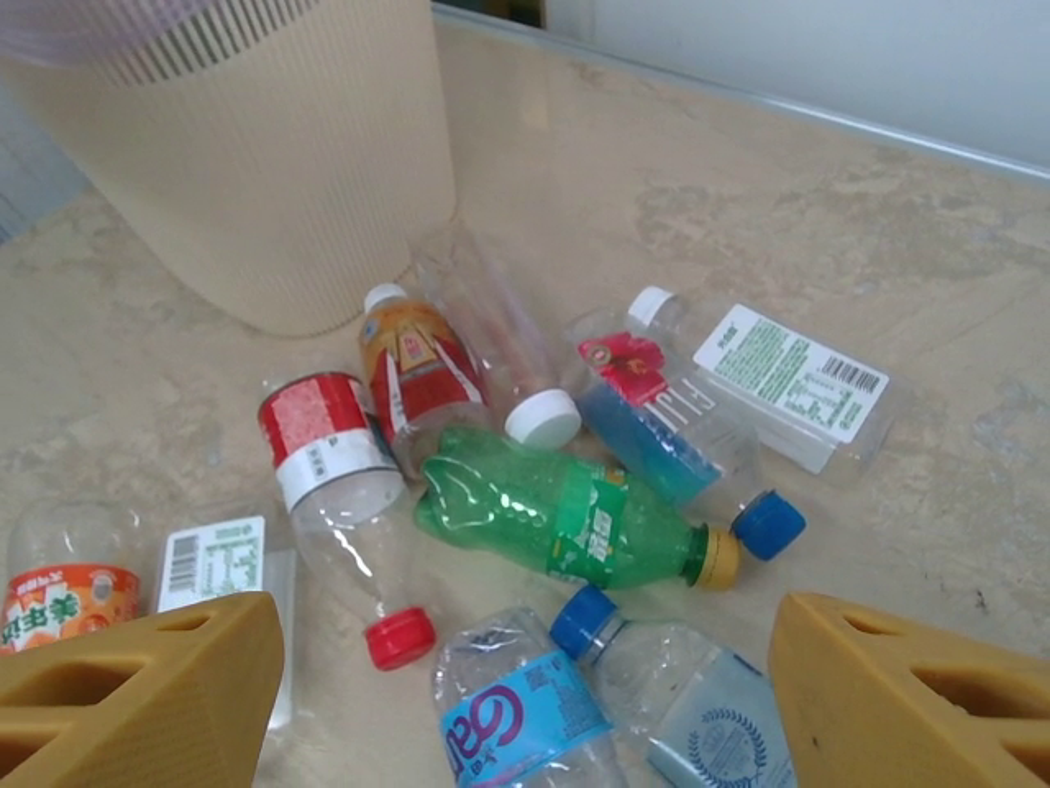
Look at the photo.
Using a camera-centered coordinate system with x right, y down, z forward, where is the white label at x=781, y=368, in inches?
(5.7, -0.5, 14.0)

From the gripper camera's point of view, where exactly is the green bottle? Please answer with x, y, z in inches using the axes x right, y down, z forward.
(0.9, 2.4, 12.0)

